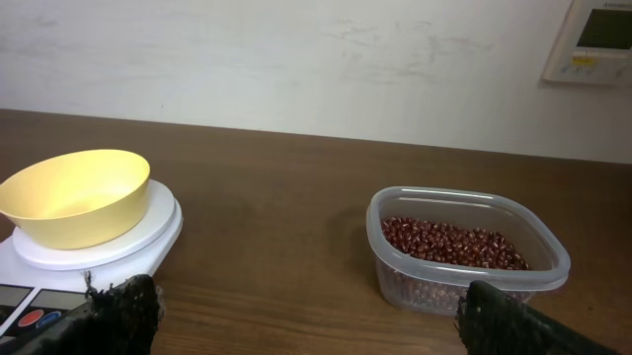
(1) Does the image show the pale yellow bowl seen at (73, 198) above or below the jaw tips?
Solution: Above.
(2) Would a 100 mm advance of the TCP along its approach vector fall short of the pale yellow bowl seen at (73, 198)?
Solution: Yes.
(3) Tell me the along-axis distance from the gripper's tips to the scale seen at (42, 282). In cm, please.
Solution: 13.3
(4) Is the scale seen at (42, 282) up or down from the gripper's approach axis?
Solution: down
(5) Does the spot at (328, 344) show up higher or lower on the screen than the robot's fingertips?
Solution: Lower.
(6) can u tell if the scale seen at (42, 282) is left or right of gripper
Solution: left
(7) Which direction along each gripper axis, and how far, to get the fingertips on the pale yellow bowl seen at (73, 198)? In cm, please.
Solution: left: 25.2 / down: 8.8 / forward: 21.9
